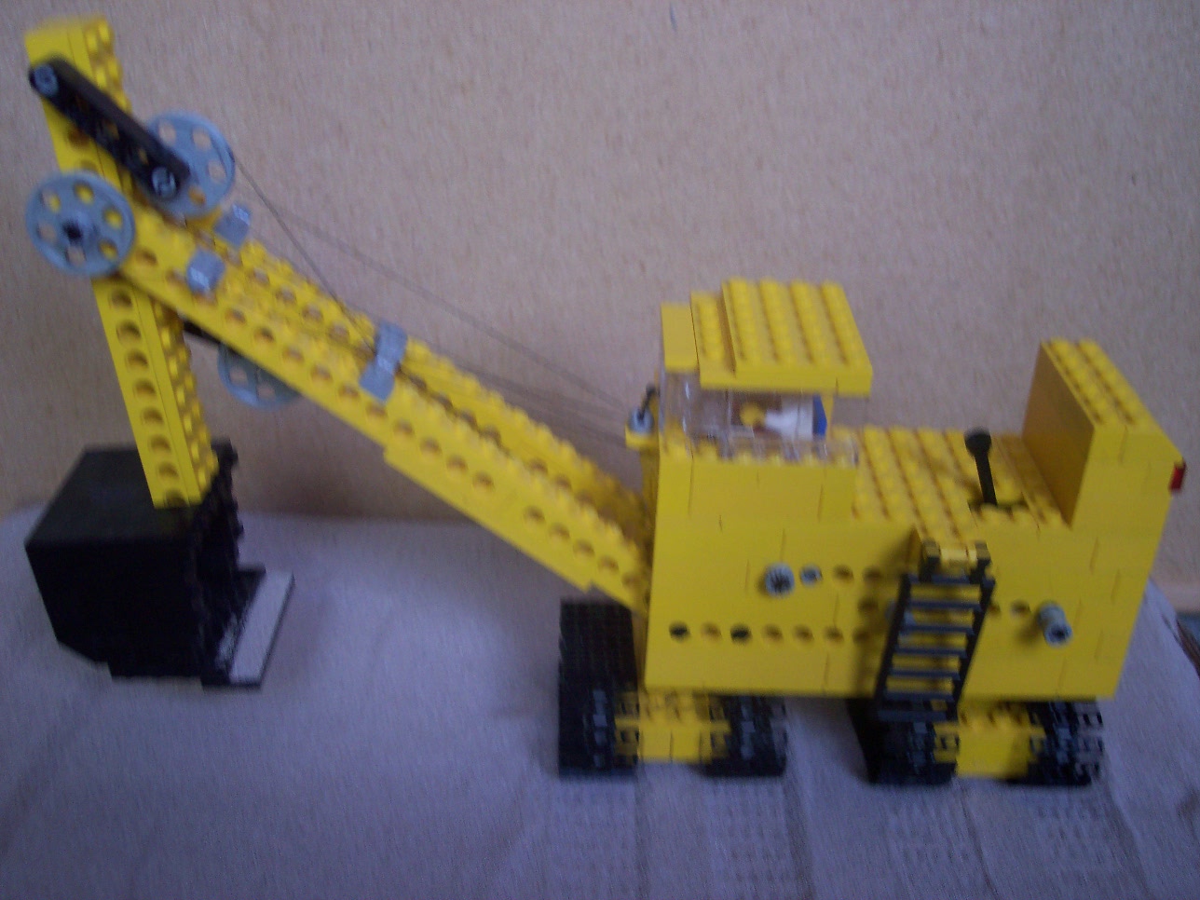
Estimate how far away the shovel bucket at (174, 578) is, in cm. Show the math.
Edges: (34, 574), (291, 574)
Actual size ≈ 7.1 cm
Size in the image = 291 - 34 = 257 px
Focal length ≈ 1320 px
Distance = focal length * actual size / size in the image = 1320 * 7.1 / 257 = 36.5 cm
